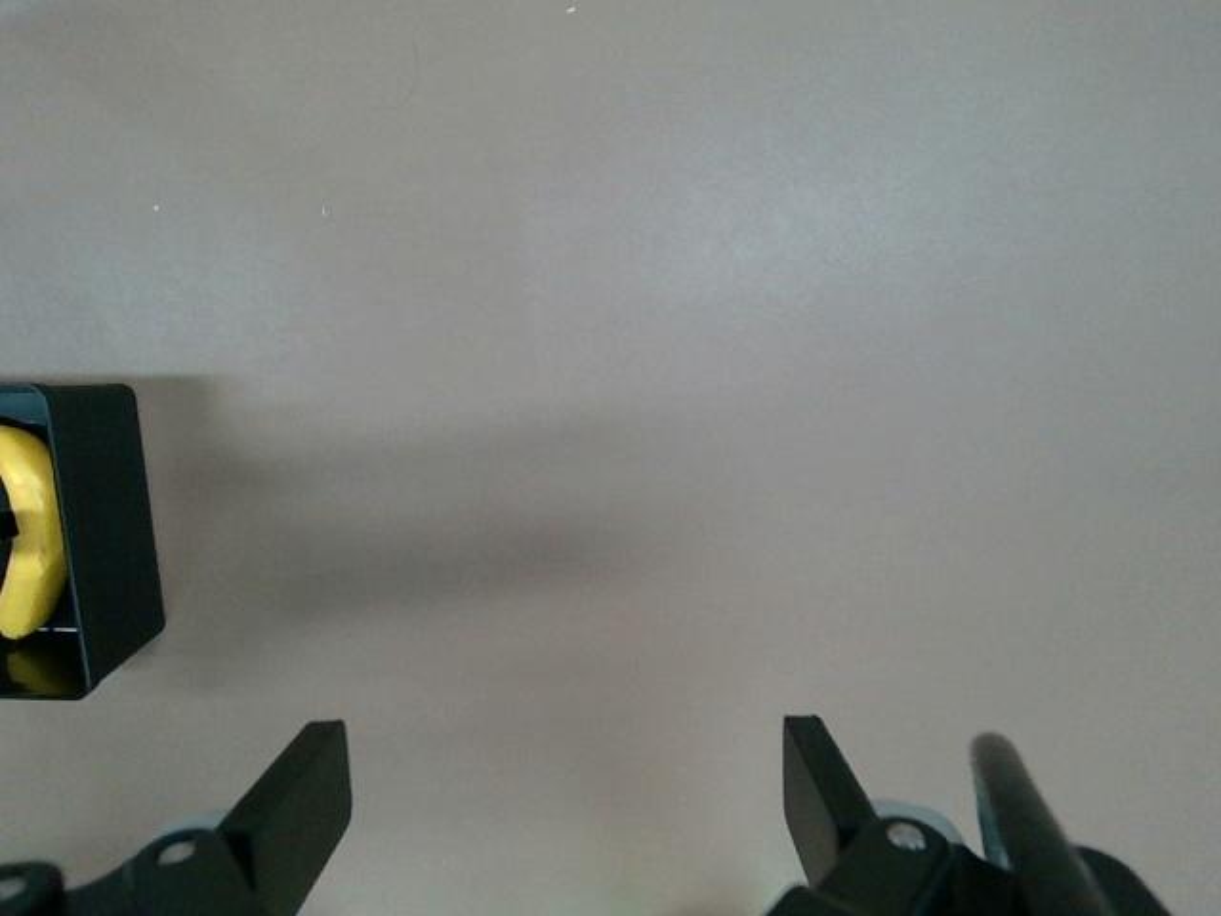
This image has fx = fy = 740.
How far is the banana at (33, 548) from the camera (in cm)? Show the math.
True size ≈ 15.6 cm
Endpoints: (33, 436), (33, 630)
Size in pixels = 630 − 436 = 194 px
Distance from the camera = focal length × true size / size in pixels = 740 × 15.6 / 194 = 59.5 cm
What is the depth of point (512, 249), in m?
0.570
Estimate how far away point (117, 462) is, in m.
0.586
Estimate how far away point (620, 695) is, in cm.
63.5
